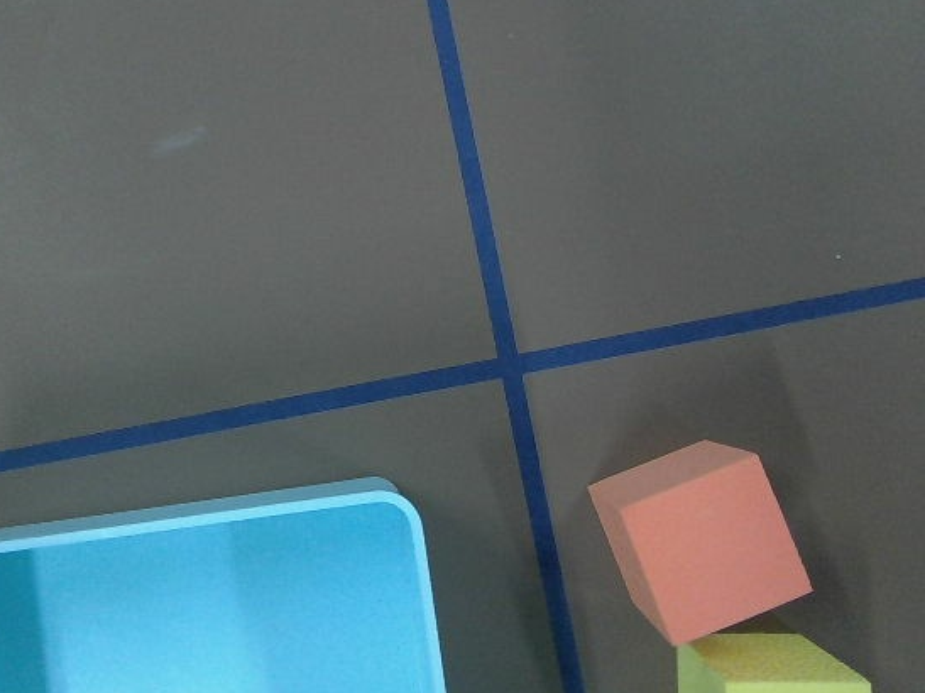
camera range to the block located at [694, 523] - 32.9 cm
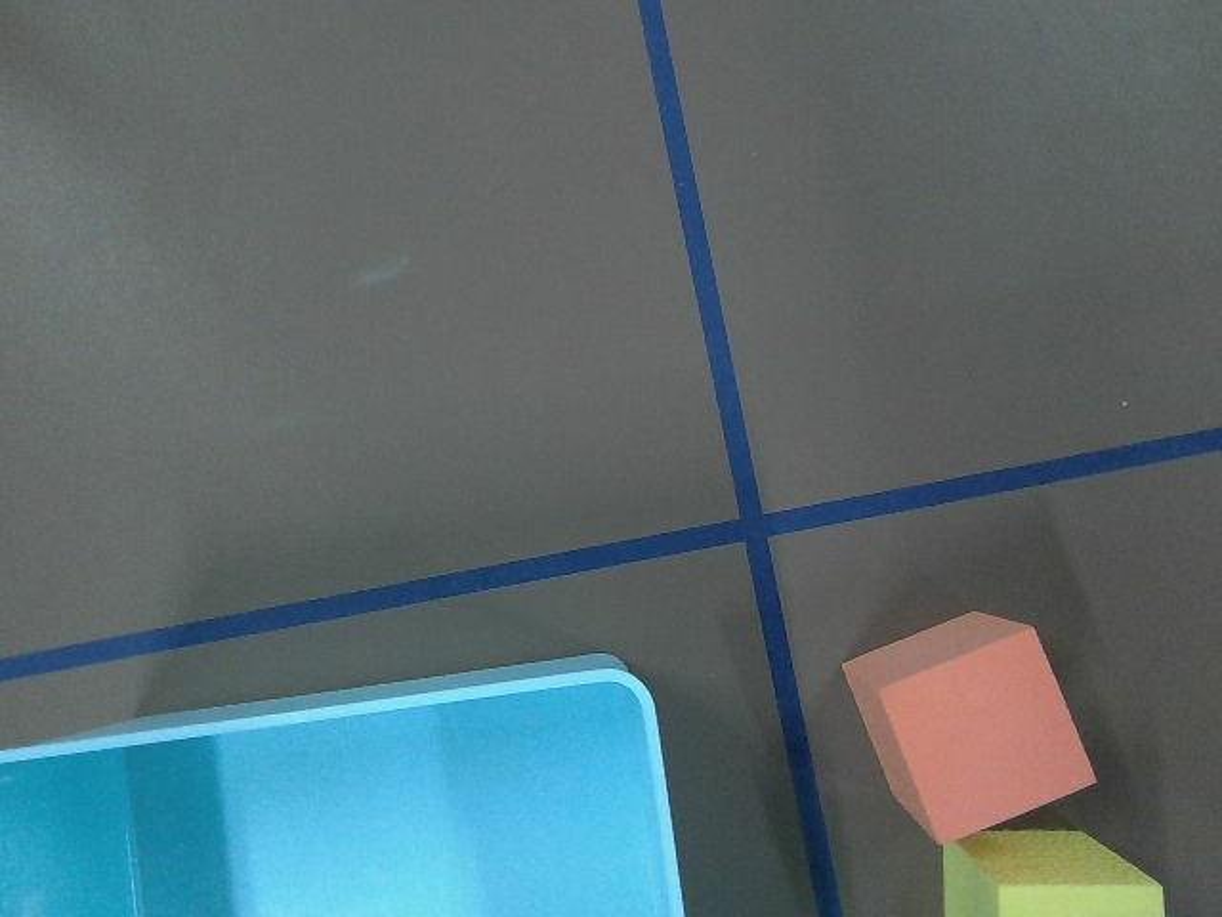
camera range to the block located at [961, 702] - 32.9 cm
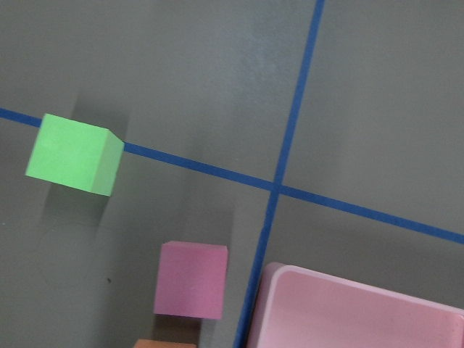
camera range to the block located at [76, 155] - 30.2 cm
